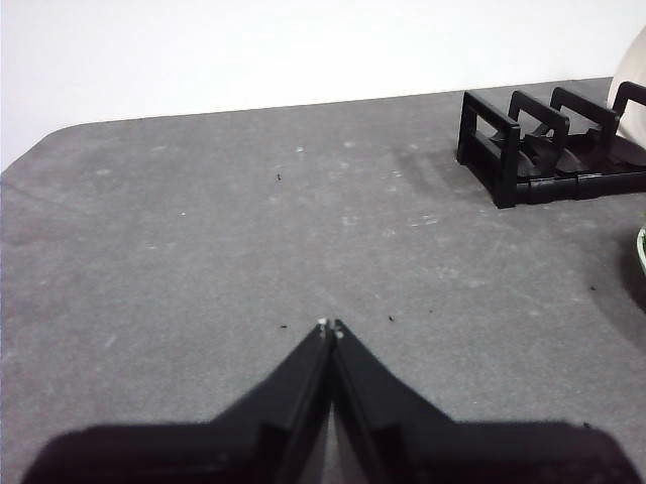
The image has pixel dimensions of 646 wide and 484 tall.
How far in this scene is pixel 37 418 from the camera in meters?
0.260

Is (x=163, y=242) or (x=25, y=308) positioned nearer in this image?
(x=25, y=308)

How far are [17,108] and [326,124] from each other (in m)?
0.472

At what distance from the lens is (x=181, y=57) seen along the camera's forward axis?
69.5 centimetres

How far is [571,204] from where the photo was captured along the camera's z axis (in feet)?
1.409

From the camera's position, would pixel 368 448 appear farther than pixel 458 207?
No

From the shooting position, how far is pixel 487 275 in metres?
0.346

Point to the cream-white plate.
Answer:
[635,61]

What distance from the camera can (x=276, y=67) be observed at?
72.1cm

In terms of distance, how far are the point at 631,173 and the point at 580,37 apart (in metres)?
0.443

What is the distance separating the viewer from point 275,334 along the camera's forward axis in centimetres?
30.6

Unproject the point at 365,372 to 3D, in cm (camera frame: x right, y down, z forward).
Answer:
(0.7, 2.8, 9.7)

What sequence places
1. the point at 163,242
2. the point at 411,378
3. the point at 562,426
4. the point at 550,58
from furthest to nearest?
the point at 550,58, the point at 163,242, the point at 411,378, the point at 562,426

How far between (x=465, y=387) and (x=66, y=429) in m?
0.224

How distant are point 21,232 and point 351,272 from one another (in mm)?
325

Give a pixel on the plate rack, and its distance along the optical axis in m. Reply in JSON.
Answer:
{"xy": [535, 151], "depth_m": 0.462}

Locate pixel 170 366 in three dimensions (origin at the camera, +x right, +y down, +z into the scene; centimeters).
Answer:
(-10.0, 7.7, 28.7)

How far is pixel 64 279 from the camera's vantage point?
0.372m

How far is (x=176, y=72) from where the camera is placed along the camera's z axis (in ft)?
2.313
